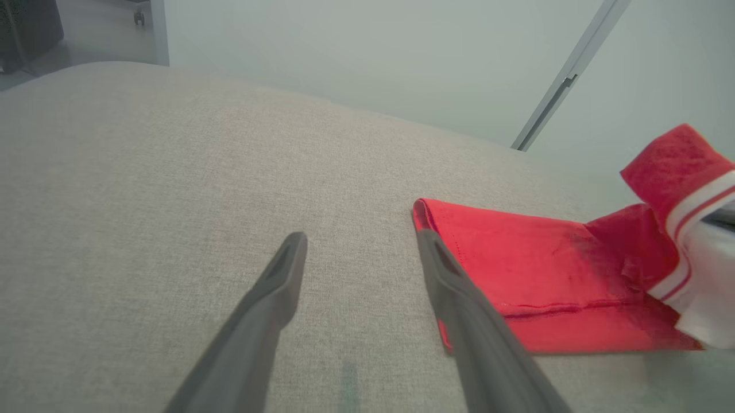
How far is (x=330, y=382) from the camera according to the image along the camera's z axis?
0.149 metres

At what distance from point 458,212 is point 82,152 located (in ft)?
1.026

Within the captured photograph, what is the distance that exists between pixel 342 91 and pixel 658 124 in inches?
38.16

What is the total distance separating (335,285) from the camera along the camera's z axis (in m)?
0.186

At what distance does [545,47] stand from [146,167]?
2.761 ft

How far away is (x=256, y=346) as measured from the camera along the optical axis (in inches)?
2.63

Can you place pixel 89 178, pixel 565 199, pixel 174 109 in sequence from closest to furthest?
pixel 89 178, pixel 174 109, pixel 565 199

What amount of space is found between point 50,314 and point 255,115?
248 millimetres

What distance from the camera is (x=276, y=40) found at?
0.630 metres

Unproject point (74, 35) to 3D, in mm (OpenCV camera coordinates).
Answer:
(-1551, -876, 1416)

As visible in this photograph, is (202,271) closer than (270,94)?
Yes

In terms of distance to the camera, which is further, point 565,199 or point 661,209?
point 565,199

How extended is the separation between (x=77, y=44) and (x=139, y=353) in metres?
2.030

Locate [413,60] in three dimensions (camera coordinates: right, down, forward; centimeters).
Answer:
(11.4, -32.9, 67.1)

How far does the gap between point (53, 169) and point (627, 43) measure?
1082mm

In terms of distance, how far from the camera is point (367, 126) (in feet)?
1.253

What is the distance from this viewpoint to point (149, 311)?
0.147 metres

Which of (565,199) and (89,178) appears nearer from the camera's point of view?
(89,178)

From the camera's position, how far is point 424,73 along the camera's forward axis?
69.4cm

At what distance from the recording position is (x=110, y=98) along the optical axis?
0.281m

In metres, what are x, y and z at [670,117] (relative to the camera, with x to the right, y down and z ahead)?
(0.929, -0.247, 0.812)

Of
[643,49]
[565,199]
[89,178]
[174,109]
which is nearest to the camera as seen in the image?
[89,178]

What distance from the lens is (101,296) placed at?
0.476 feet
